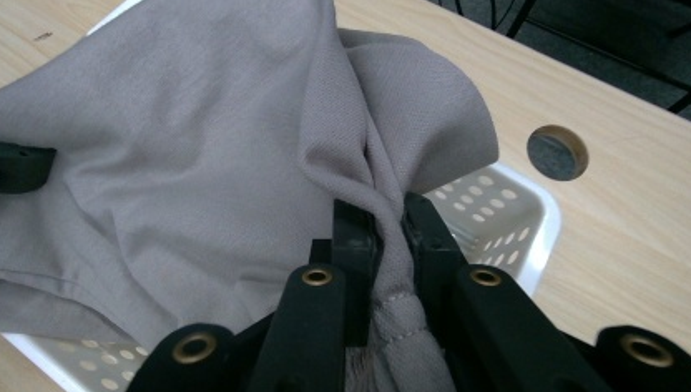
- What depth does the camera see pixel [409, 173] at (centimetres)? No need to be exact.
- 10 cm
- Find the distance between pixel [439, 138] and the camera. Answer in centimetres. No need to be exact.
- 11 cm
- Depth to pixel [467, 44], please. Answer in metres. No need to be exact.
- 0.32 m
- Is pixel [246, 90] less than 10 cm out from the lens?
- No
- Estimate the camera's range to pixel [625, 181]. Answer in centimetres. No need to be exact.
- 28 cm
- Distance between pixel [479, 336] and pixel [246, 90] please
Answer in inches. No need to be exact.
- 5 in
